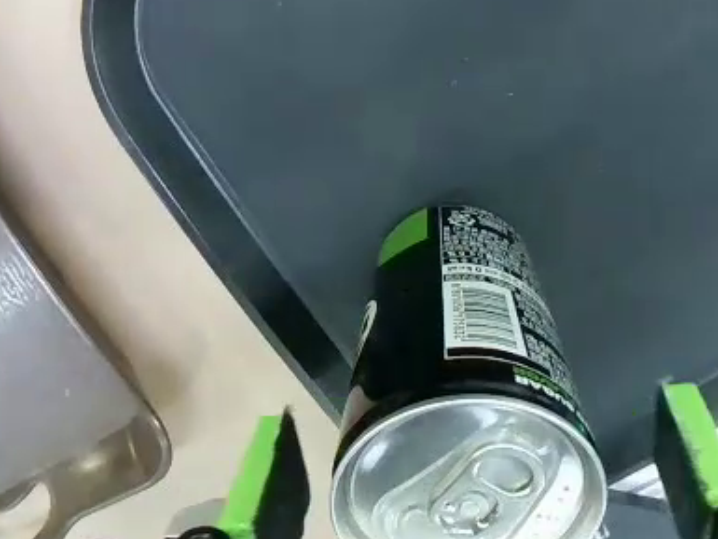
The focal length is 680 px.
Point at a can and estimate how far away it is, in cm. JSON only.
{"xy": [467, 469], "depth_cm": 11.9}
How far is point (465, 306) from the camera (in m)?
0.148
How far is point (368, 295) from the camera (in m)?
0.231
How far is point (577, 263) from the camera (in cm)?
22.5
